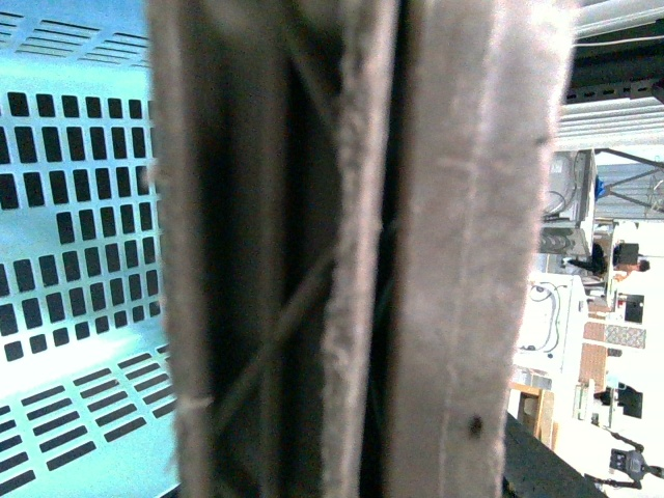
1. Which object has the greater depth, pixel (x=57, y=446) or pixel (x=105, y=358)?
Farther: pixel (x=105, y=358)
2. How far away does pixel (x=95, y=227) sit from the point where this was shot? A rough figure will do.
Roughly 11 inches from the viewpoint.
3. What's the distance to pixel (x=82, y=334) from the camera position? A rough figure will do.
Somewhere near 11 inches.
